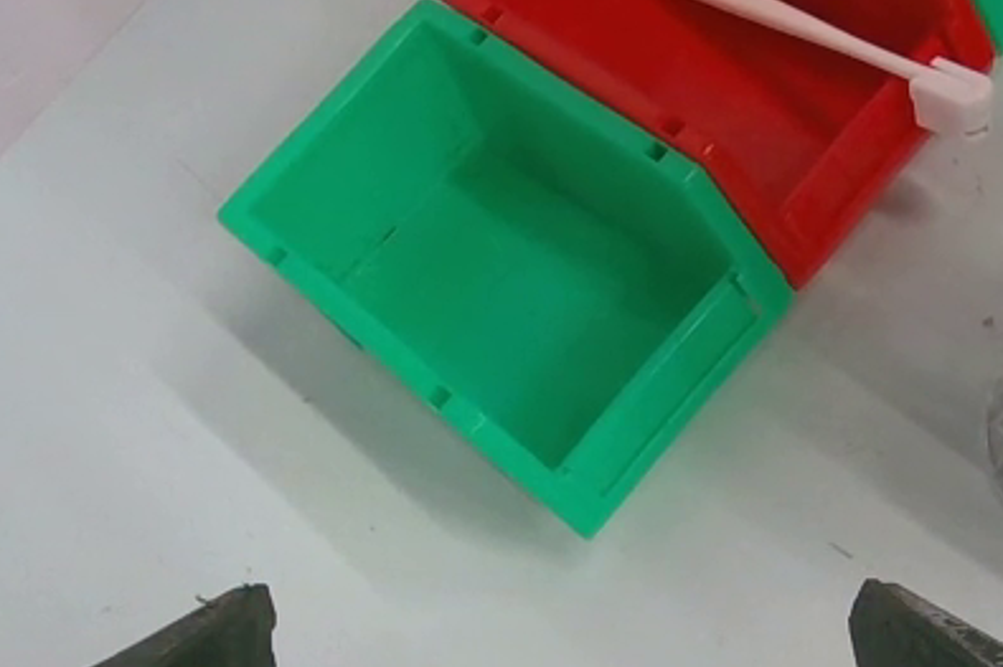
The physical width of the green plastic bin at pixel [549, 275] comes out to 4.7 inches.
The distance from the camera to the red plastic bin at pixel [798, 130] is 16.4 inches.
The camera depth at the green plastic bin at pixel [549, 275] is 16.8 inches.
Along its longest axis, the green plastic bin at pixel [549, 275] measures 7.3 inches.
